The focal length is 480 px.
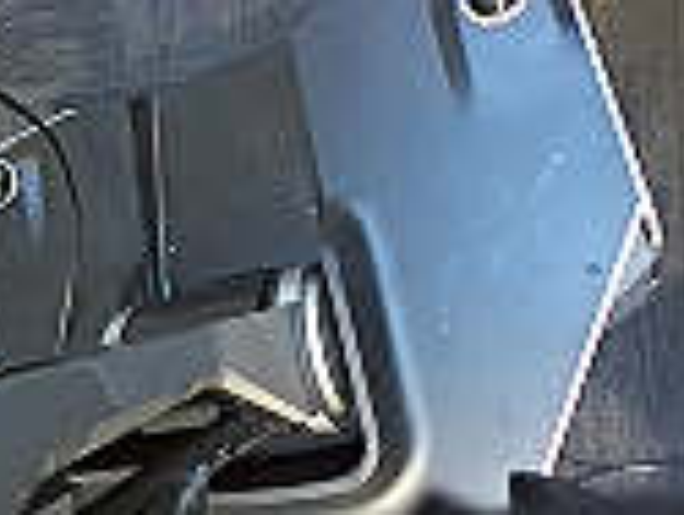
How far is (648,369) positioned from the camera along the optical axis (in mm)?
594

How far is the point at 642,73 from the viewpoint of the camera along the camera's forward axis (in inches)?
23.61

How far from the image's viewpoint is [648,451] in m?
0.595

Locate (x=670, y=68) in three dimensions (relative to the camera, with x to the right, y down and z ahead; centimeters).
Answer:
(37.1, -21.5, 59.4)

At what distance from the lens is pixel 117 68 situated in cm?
74.6

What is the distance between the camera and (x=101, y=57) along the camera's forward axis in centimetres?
75.2

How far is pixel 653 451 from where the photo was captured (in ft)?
1.948

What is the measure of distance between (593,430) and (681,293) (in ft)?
0.611

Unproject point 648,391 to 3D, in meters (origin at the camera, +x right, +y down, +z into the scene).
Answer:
(0.350, 0.155, 0.595)

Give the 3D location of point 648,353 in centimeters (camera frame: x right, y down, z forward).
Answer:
(35.0, 11.1, 59.4)

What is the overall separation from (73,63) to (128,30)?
11.9 centimetres

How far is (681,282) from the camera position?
1.932 feet

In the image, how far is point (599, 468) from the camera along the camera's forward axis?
0.608m

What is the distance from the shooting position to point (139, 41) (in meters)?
0.735
